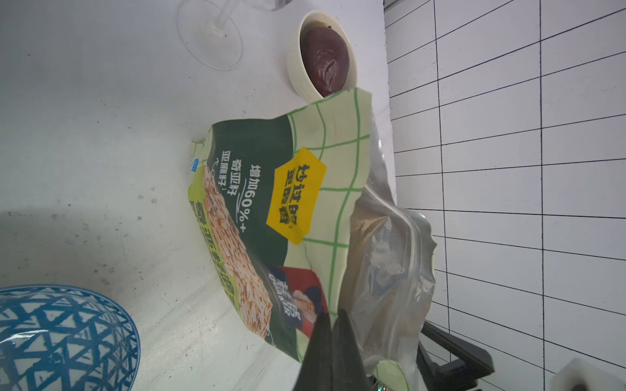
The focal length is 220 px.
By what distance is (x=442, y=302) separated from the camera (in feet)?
1.77

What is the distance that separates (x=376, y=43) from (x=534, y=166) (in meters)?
0.38

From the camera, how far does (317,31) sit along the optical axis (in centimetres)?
26.4

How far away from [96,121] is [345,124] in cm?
22.3

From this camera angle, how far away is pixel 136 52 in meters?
0.20

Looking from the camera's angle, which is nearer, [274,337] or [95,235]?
[274,337]

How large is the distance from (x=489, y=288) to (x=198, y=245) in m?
0.56

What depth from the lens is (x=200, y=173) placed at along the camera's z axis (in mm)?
186

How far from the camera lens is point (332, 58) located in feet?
0.91

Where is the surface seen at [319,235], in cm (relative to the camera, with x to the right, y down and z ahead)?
(0.0, 1.5, 8.8)

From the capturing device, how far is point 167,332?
0.718ft

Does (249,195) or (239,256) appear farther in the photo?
(239,256)

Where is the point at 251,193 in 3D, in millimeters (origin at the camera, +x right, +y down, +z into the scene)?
(-38, -1, 123)

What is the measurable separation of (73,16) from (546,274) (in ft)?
2.30

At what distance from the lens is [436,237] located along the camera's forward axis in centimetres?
52.9

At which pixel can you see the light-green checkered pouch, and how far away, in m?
(271,202), 0.112 m

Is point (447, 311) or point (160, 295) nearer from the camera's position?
point (160, 295)

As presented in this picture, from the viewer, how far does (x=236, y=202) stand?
13.2 cm

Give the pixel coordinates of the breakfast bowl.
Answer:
(64, 338)
